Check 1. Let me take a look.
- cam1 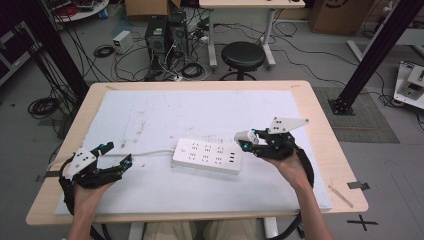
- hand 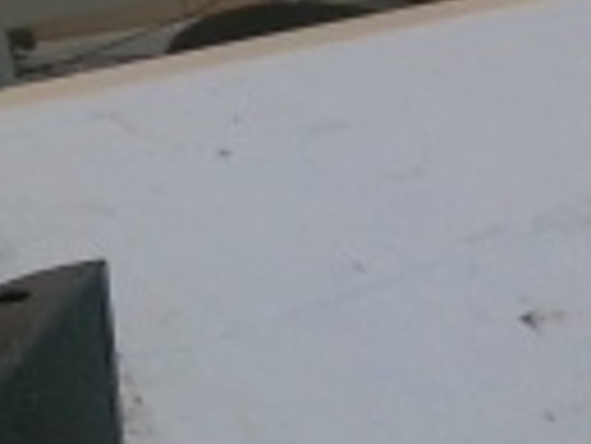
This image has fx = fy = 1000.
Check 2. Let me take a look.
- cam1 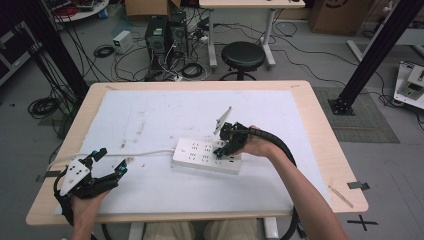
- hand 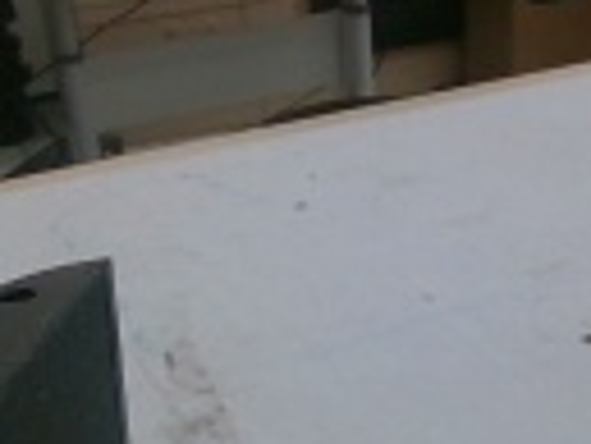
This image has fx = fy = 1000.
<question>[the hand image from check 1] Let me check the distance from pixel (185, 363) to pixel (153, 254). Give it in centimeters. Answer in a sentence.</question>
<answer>The 3D distance between pixel (185, 363) and pixel (153, 254) comes to 6 centimetres.</answer>
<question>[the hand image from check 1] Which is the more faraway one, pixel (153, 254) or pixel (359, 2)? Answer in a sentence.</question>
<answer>Of pixel (153, 254) and pixel (359, 2), the more distant from the viewpoint is pixel (359, 2).</answer>
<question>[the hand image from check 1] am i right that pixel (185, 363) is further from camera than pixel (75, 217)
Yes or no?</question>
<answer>no</answer>
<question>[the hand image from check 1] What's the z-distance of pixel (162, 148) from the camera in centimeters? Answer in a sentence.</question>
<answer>Pixel (162, 148) is at a depth of 39 centimetres.</answer>
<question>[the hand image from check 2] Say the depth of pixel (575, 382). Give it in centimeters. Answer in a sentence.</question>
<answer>The estimated depth of pixel (575, 382) from the camera is 27 centimetres.</answer>
